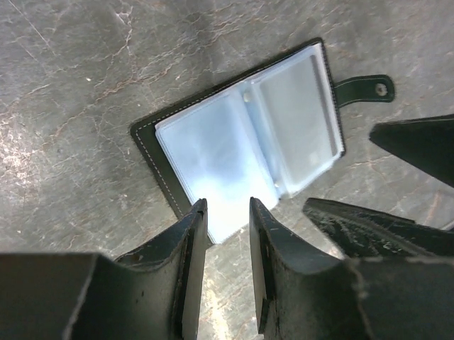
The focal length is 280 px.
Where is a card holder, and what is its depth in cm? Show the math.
Location: (257, 136)
Edges: (163, 190), (373, 75)
Size in pixels = √((373 - 163)² + (190 - 75)²) = 239 px
True size ≈ 17.5 cm
Depth = focal length · true size / size in pixels = 280 · 17.5 / 239 = 20.5 cm
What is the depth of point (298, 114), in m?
0.208
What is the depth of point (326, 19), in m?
0.213
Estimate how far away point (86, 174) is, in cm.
16.0
